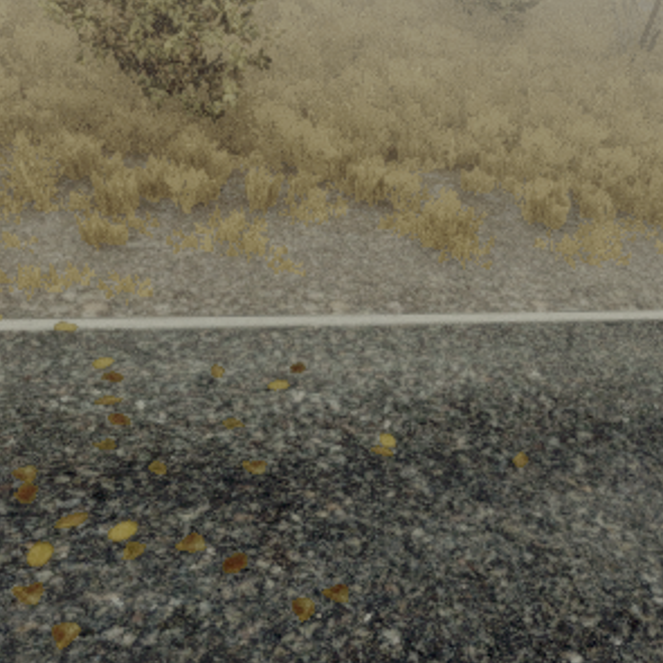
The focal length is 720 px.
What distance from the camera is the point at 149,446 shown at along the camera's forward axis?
4.59 m

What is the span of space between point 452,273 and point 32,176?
156 inches

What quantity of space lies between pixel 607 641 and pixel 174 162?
248 inches

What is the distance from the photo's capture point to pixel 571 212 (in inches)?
352

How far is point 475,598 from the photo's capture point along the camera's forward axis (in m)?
3.71

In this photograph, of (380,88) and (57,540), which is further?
(380,88)

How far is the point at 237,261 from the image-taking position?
7.07m

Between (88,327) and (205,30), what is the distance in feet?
14.3

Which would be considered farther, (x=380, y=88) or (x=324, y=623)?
(x=380, y=88)

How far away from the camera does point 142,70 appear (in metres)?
9.59

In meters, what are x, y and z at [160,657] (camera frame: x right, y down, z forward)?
(-0.81, 1.56, 3.33)

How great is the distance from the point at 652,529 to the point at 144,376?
3.57m

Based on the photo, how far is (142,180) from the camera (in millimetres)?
7824

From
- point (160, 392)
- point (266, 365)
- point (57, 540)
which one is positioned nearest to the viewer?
point (57, 540)

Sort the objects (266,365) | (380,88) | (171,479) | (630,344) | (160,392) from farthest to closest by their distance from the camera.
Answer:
(380,88) > (630,344) > (266,365) > (160,392) > (171,479)

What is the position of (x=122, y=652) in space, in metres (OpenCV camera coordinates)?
(-0.98, 1.53, 3.34)

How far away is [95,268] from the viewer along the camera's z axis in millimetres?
6713

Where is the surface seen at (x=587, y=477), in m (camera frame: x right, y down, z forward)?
(1.74, 0.99, 4.61)

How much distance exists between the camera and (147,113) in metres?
9.59

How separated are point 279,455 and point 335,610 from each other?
1.24 meters

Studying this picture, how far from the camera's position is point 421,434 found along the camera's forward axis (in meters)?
4.88

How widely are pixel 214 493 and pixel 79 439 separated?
3.11 feet

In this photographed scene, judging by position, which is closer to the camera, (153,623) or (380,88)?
(153,623)
